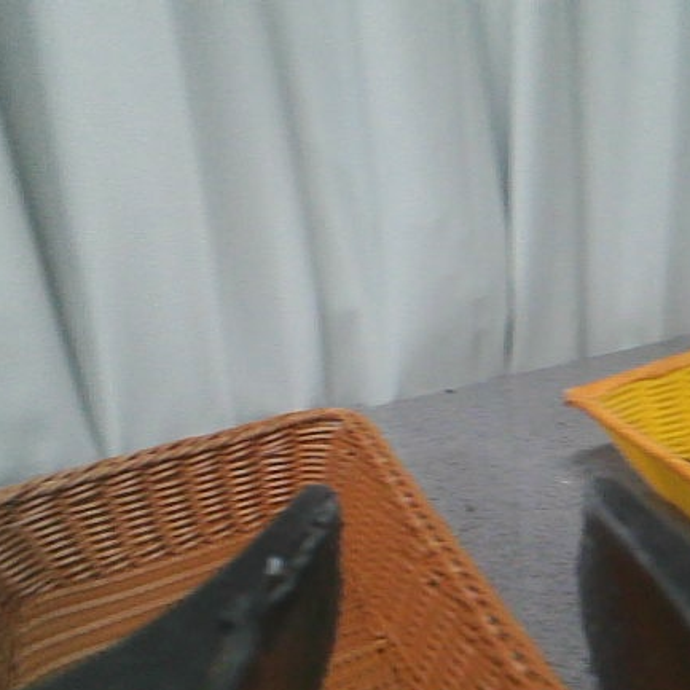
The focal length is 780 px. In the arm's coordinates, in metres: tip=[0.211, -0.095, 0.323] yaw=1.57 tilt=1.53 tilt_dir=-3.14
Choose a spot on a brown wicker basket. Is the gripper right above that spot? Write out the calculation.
Brown wicker basket: pixel (67, 558)
Going straight down, the gripper lands: below the picture
Error right in the picture: about -0.224 m
Error up in the picture: about 0.282 m
Picture right, in the arm's axes = (cos(yaw), sin(yaw)) = (cos(1.57), sin(1.57)) = (0.001, 1.000)
Picture up, in the arm's axes = (-sin(yaw), cos(yaw)) = (-1.000, 0.001)
Move = error right * picture right + error up * picture up = -0.224 * (0.001, 1.000) + 0.282 * (-1.000, 0.001) = (-0.282, -0.224) m
Target = tip + move = (0.211, -0.095) + (-0.282, -0.224) = (-0.071, -0.319) m
Distance to move = sqrt((-0.282)^2 + (-0.224)^2) = 0.360 m
Lined up (within 0.02 m)? 0.360 >= 0.02, so no
